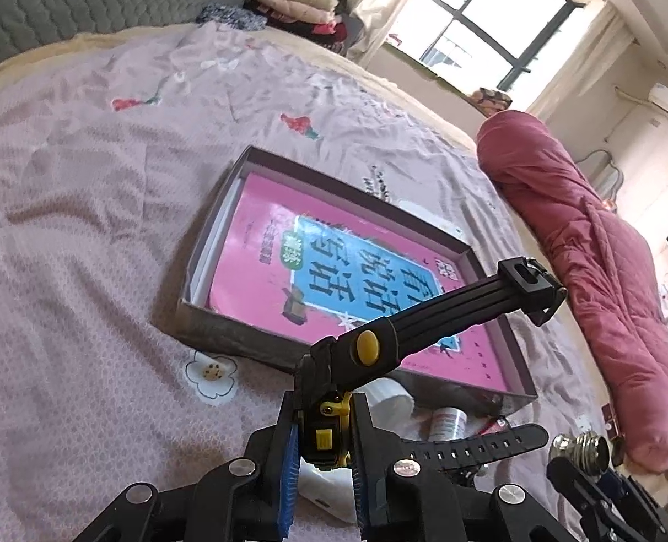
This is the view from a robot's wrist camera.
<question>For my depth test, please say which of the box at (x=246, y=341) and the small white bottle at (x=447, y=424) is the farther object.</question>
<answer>Probably the small white bottle.</answer>
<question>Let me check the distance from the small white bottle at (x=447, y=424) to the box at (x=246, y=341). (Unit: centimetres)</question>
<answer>They're about 15.5 centimetres apart.</answer>
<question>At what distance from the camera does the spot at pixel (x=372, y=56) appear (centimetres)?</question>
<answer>The camera is 232.2 centimetres from the spot at pixel (x=372, y=56).</answer>
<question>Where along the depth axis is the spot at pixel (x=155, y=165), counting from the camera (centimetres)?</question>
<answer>About 27.2 centimetres.</answer>
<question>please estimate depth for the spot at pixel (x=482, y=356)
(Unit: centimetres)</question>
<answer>Roughly 31.2 centimetres from the viewpoint.</answer>
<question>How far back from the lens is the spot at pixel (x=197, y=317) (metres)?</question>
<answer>It's 0.165 metres away.</answer>
